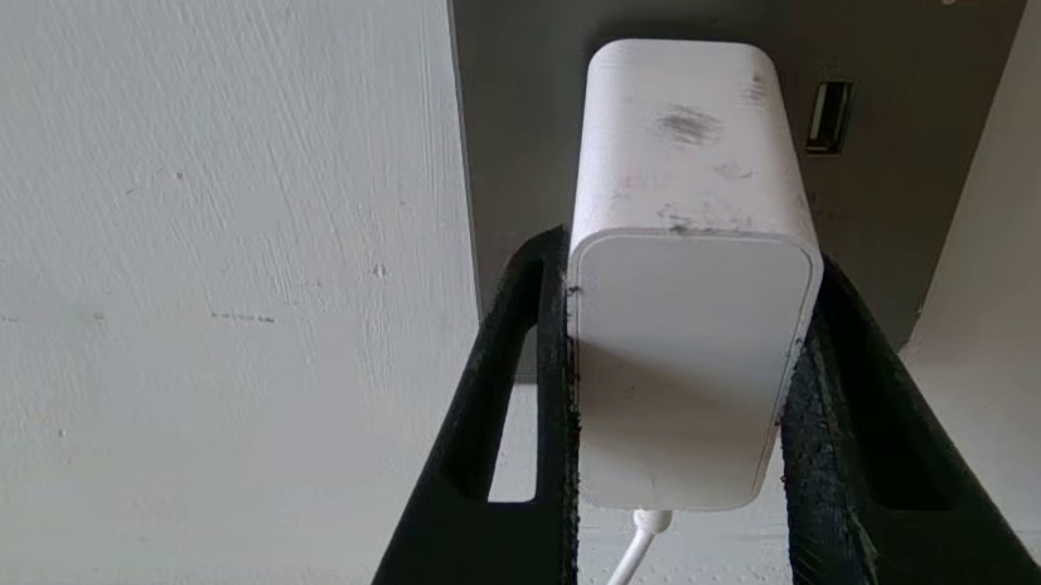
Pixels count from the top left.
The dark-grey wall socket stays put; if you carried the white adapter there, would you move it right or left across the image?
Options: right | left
right
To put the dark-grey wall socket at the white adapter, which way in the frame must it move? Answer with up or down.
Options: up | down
down
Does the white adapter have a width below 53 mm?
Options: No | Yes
Yes
